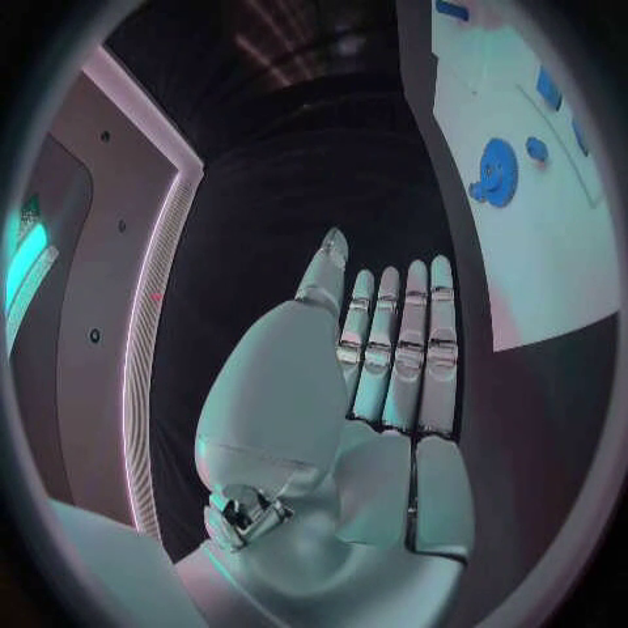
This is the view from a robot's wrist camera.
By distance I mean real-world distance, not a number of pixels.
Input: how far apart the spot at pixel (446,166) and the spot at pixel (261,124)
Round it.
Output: About 137 cm.
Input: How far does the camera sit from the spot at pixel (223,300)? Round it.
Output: Roughly 88 cm from the viewpoint.
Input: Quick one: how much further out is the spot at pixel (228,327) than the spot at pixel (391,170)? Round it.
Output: 16 cm.
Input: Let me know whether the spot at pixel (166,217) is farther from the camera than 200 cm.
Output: No
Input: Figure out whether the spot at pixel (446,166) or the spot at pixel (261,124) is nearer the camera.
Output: The spot at pixel (446,166), it seems.
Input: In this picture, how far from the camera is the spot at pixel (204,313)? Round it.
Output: It's 93 cm away.
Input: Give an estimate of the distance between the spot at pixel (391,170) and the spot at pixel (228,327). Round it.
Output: I get 98 cm.
